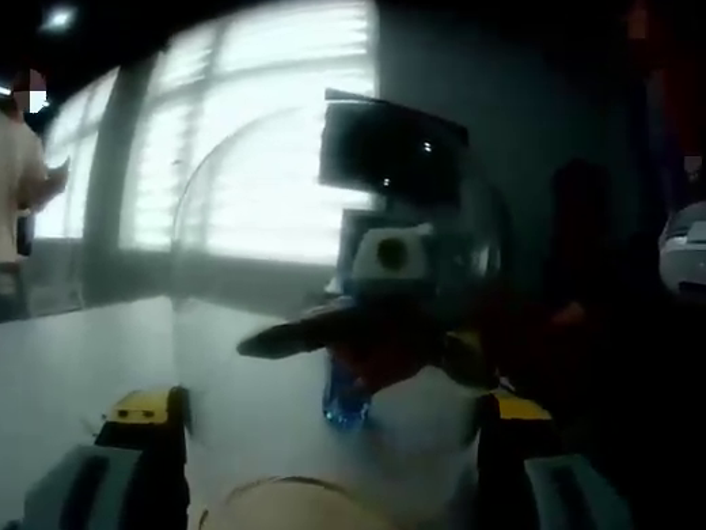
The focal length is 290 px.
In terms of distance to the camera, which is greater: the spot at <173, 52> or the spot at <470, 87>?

The more distant is the spot at <173, 52>.

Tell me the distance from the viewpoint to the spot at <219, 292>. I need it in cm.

143.2 centimeters, roughly.

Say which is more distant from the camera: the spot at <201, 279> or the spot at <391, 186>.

Looks like the spot at <201, 279>.

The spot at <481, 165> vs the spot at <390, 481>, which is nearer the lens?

The spot at <390, 481> is closest.

